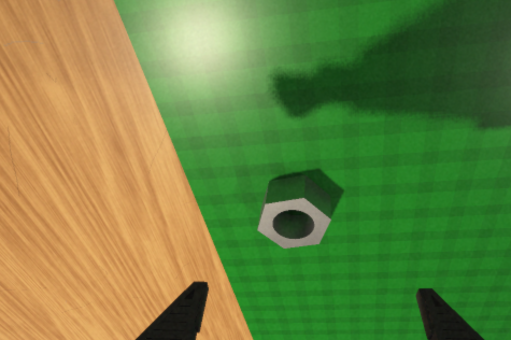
Q1. Of the nut and the point at <193, 69>, which is nearer to your fingertips?
A1. The nut.

Q2. how far the point at <477, 229> from gripper fingers
(in cm) Roughly is fine.
A2. 15 cm.

